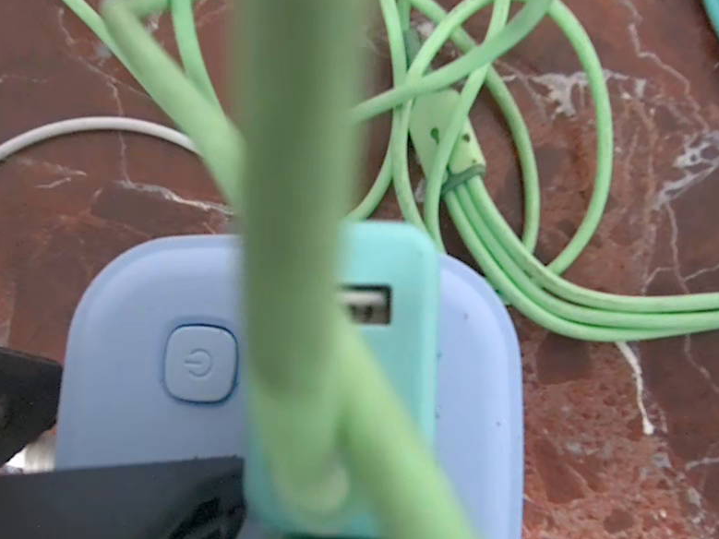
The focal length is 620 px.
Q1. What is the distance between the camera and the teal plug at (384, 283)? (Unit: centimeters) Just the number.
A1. 7.6

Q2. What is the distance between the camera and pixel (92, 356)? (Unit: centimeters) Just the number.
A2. 12.7

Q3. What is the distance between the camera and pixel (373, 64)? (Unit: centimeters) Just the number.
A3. 17.4

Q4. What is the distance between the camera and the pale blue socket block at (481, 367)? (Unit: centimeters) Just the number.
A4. 13.2

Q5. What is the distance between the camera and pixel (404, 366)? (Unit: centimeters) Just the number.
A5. 7.4

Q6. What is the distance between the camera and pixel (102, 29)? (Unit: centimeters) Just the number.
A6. 16.7

